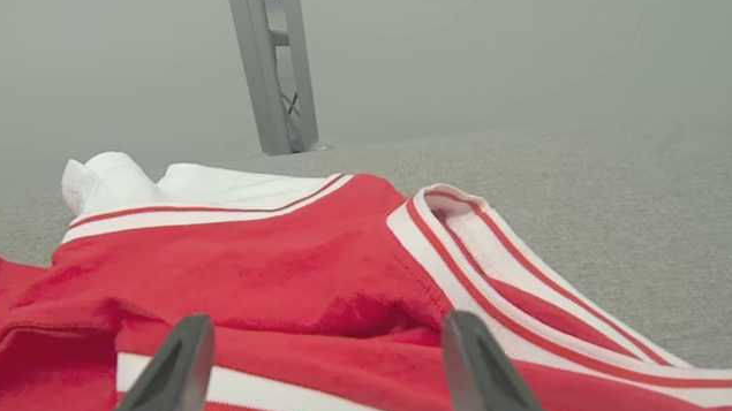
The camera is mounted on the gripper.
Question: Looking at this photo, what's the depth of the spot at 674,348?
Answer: 202 mm

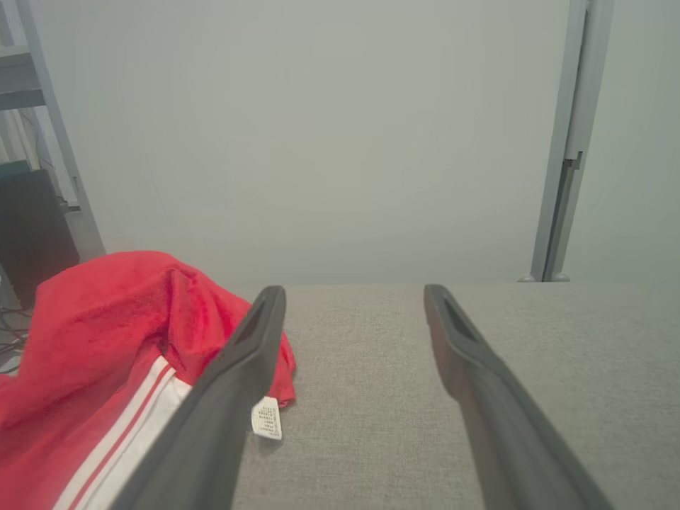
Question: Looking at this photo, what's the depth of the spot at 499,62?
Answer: 588 mm

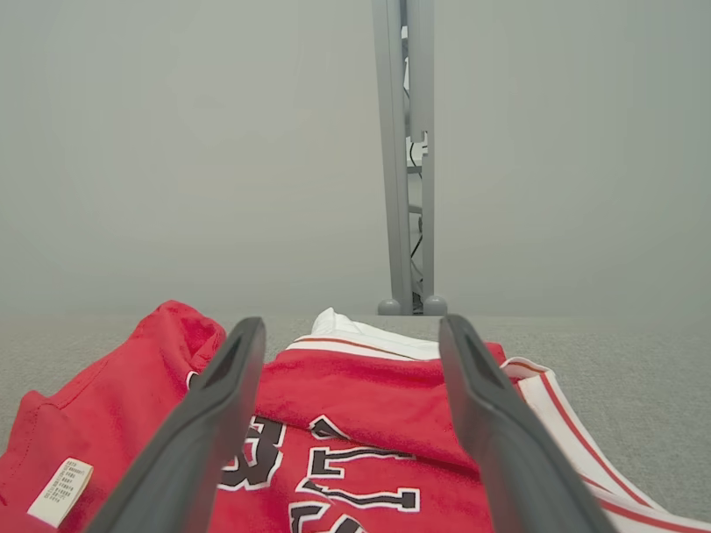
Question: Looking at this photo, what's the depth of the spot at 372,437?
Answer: 242 mm

